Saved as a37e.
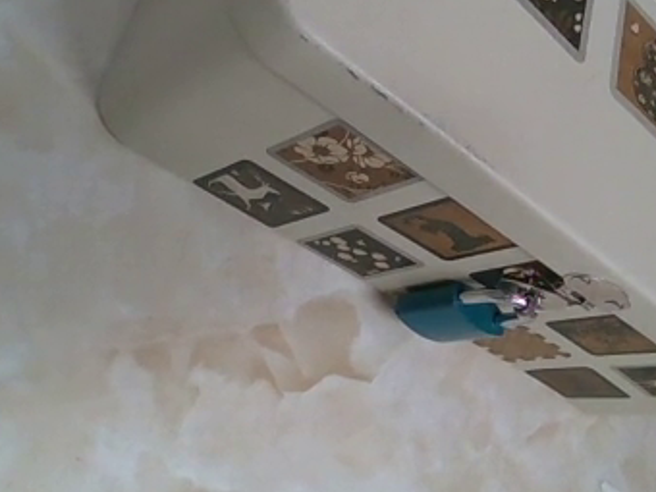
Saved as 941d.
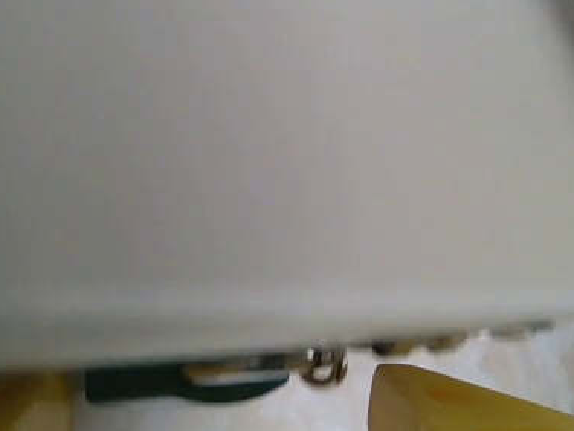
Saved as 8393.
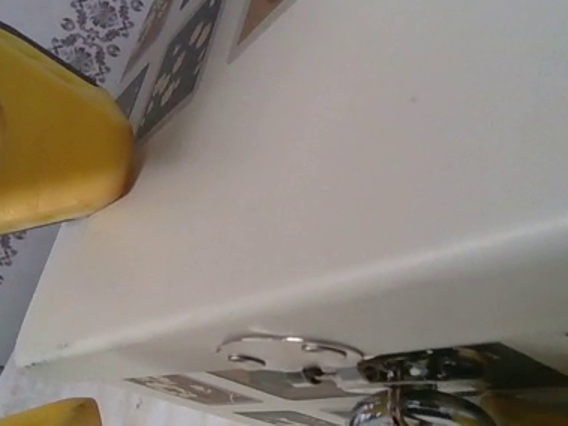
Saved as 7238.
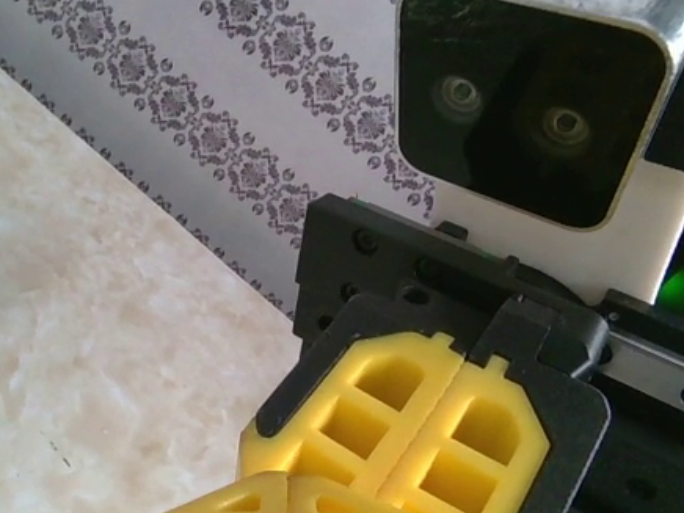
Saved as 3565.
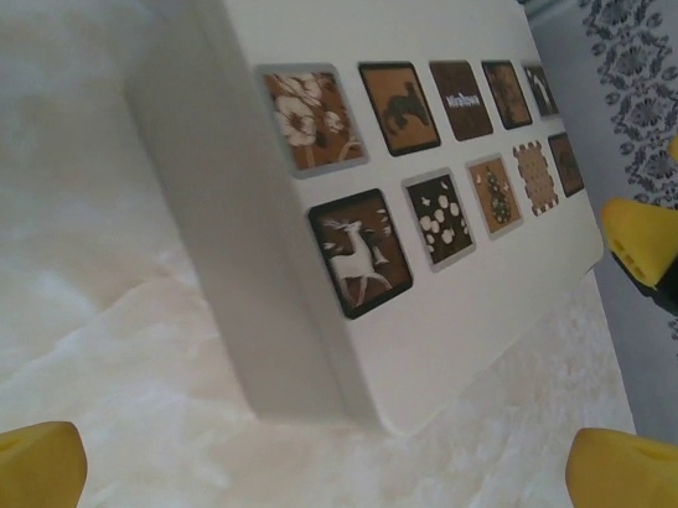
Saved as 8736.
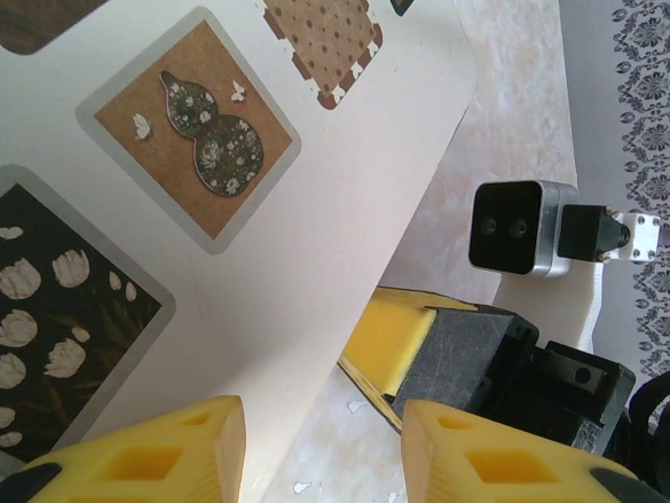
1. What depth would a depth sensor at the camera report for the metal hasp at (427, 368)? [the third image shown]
The metal hasp at (427, 368) sits about 7.3 centimeters away.
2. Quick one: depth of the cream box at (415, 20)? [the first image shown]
15.2 centimeters or so.
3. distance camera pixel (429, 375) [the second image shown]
It's roughly 9.0 centimeters from the lens.
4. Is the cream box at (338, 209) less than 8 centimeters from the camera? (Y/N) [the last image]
N.
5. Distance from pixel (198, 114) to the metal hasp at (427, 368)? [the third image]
roughly 5.7 centimeters
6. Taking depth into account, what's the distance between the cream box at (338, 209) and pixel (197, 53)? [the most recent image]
~5.3 centimeters
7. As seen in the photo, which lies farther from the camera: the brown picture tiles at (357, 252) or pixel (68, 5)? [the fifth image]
The farther one is pixel (68, 5).
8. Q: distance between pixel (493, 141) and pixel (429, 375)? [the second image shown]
Straight line: 4.3 centimeters.
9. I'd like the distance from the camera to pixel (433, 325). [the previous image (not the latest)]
Its depth is about 18.6 centimeters.
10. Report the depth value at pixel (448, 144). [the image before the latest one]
I'd estimate 22.1 centimeters.
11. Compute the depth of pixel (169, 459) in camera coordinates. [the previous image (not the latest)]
19.0 centimeters or so.
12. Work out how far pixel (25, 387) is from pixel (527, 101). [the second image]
About 7.1 centimeters.
